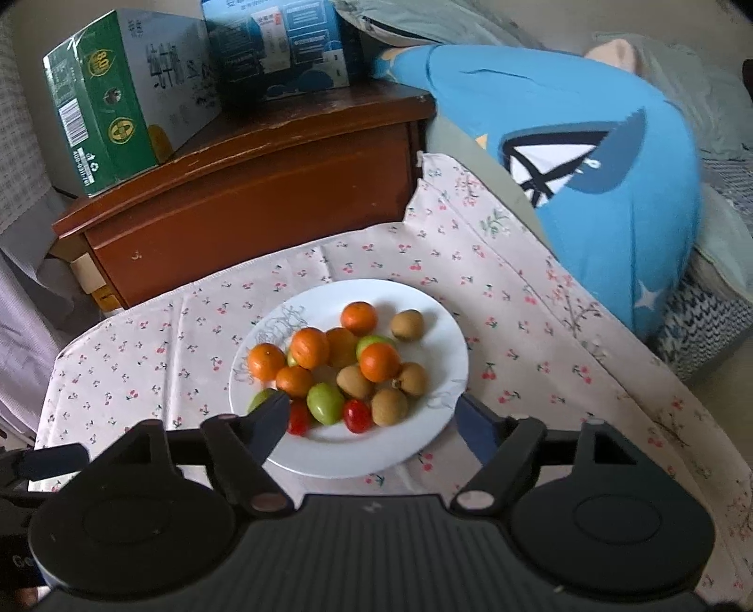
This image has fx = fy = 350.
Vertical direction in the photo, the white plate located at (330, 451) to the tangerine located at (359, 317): up.
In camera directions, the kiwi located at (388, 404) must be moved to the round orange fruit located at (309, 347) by 6.0 cm left, 3.9 cm up and 2.2 cm forward.
